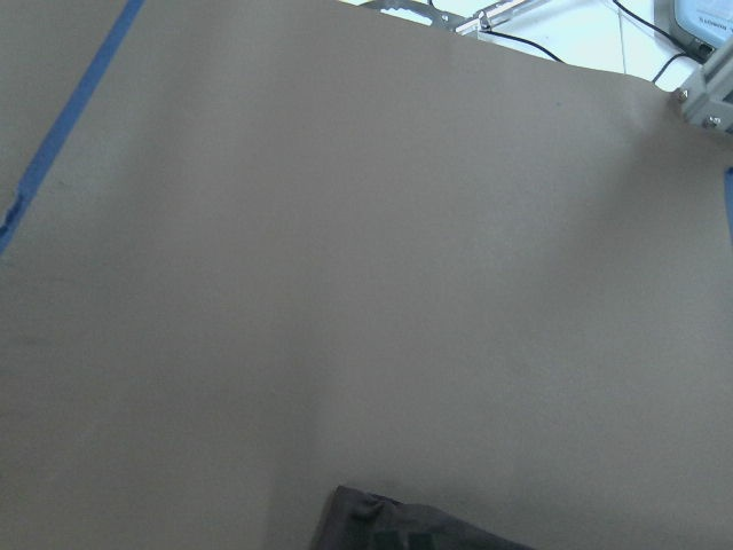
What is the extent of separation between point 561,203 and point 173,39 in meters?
0.255

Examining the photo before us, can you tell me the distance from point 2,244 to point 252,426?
147 mm

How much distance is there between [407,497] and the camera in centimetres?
23.1

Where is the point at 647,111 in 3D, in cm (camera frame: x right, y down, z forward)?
(19.4, -11.5, 36.7)

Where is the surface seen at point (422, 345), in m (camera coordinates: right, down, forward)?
(0.027, 0.033, 0.264)

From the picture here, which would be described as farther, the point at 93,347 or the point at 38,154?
the point at 38,154

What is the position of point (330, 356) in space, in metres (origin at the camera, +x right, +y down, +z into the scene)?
(-0.017, 0.038, 0.254)

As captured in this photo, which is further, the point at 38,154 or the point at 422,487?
the point at 38,154

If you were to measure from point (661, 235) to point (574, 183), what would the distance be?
6.0cm

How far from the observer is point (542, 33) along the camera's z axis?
0.556m

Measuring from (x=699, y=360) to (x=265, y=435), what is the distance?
0.233m

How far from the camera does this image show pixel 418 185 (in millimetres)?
308

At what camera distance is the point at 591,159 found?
0.340m

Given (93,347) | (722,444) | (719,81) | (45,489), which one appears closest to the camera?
(45,489)

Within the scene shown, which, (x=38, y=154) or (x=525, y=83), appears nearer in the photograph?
(x=38, y=154)

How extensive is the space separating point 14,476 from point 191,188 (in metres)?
0.152

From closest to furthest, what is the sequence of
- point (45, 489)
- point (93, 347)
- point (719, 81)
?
point (45, 489) → point (93, 347) → point (719, 81)

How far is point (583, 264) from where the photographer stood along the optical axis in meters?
0.303

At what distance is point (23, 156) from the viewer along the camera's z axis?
0.272m

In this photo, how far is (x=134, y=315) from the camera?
0.246 m

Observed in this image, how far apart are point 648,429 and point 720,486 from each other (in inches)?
1.66

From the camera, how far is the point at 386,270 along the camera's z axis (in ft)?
0.917

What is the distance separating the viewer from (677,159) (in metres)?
0.353
